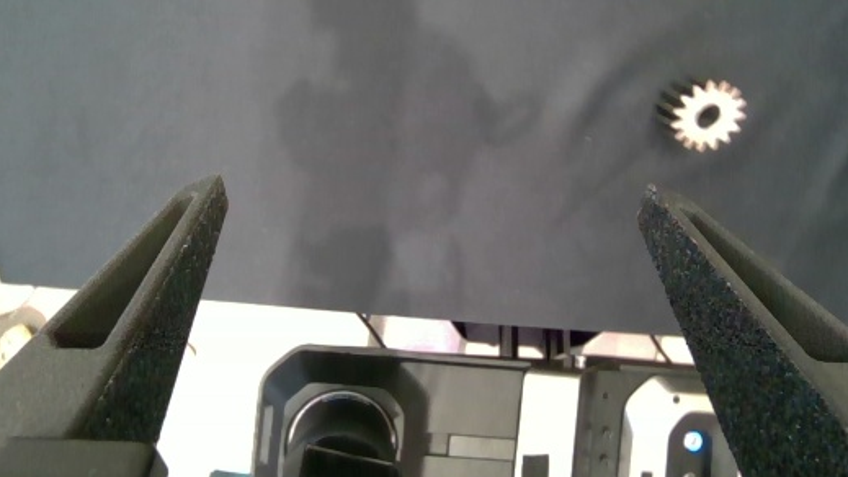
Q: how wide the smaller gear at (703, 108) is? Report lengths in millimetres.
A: ~44 mm
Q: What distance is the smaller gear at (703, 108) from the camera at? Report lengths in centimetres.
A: ~32.4 cm
